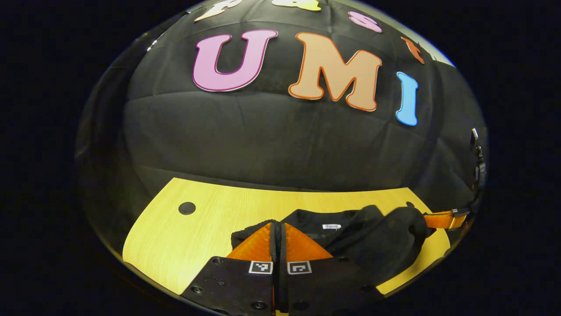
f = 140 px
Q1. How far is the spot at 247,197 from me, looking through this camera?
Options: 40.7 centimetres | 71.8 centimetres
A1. 40.7 centimetres

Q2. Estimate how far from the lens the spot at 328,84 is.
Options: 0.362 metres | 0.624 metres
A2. 0.362 metres

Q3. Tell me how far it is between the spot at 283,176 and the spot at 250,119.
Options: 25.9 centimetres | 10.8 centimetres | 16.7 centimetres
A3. 25.9 centimetres

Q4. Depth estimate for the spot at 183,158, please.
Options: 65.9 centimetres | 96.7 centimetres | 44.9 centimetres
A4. 44.9 centimetres

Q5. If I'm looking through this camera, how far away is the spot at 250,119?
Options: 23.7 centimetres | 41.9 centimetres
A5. 41.9 centimetres

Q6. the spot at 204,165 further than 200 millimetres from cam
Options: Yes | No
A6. Yes

